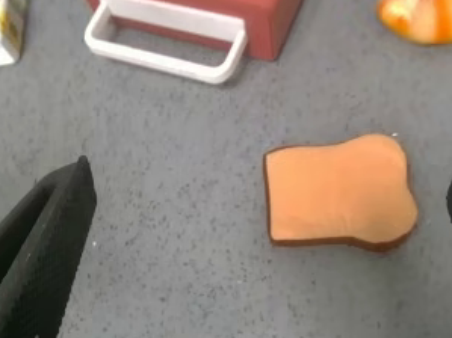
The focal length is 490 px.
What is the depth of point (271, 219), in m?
0.40
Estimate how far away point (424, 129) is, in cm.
42.9
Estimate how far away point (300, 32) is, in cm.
48.4
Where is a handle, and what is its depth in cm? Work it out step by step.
Pixel: (188, 20)
Edge pixels: (158, 70), (173, 5)
Apparent size = sqrt((173 - 158)^2 + (70 - 5)^2) = 67 px
Real size: about 6.3 cm
Distance = focal length * real size / apparent size = 490 * 6.3 / 67 = 46.1 cm
